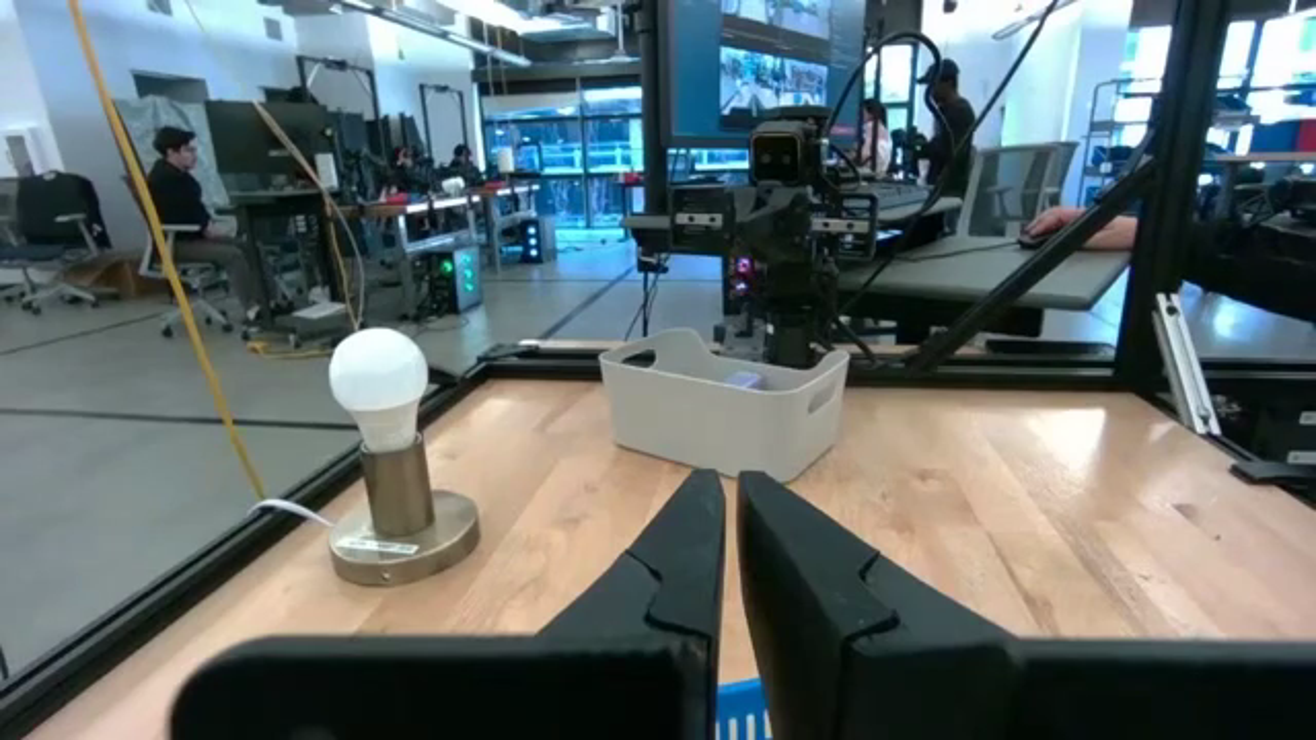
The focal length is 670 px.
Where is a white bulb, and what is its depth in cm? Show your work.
Pixel: (377, 366)
Edge pixels: (378, 329), (378, 451)
Span in pixels = 451 - 329 = 122 px
Real span ≈ 7.8 cm
Depth = focal length * real span / span in pixels = 670 * 7.8 / 122 = 42.8 cm
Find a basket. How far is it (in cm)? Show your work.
Pixel: (702, 422)
Edge pixels: (605, 387), (839, 422)
Span in pixels = sqrt((839 - 605)^2 + (422 - 387)^2) = 237 px
Real span ≈ 20.9 cm
Depth = focal length * real span / span in pixels = 670 * 20.9 / 237 = 59.1 cm
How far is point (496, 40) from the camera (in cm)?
526.4
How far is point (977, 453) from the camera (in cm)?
58.4
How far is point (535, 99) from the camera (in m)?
5.179
